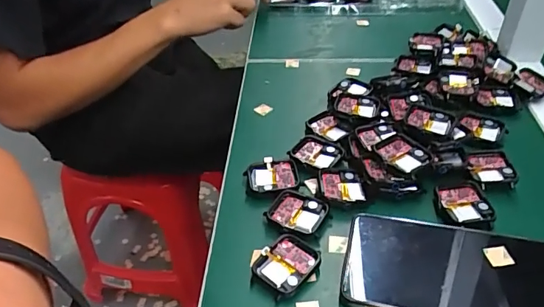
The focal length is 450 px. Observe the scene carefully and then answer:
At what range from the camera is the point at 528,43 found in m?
0.509

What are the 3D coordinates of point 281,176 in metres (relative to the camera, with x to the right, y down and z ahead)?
(0.008, 0.019, 0.393)

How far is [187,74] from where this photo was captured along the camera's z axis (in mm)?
721

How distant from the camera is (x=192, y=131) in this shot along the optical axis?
0.688 m

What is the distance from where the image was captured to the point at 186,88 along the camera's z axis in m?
0.697

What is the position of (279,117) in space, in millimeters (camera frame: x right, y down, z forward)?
(8, -37, 468)

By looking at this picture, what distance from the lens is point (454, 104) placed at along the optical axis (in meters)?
0.450

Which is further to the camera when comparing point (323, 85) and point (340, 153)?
point (323, 85)

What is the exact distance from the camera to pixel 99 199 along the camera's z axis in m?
0.896

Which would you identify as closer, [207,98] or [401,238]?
[401,238]

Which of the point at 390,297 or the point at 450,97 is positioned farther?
the point at 450,97

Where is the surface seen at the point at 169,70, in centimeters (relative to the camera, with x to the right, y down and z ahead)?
(-16.6, -13.4, 73.1)

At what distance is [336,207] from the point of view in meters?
0.362

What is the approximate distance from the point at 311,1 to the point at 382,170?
1.192 ft

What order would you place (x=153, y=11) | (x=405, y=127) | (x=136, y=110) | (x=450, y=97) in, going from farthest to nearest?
(x=136, y=110), (x=153, y=11), (x=450, y=97), (x=405, y=127)

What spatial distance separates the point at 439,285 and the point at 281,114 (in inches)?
9.34

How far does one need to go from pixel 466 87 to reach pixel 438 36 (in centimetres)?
10.9

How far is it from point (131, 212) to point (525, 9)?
1.098 metres

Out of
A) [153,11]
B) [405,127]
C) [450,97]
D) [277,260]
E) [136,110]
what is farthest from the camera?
[136,110]

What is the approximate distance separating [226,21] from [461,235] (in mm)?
421

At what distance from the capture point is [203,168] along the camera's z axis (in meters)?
0.732

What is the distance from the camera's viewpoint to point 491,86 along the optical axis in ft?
1.553

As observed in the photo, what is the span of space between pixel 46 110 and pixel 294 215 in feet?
1.406
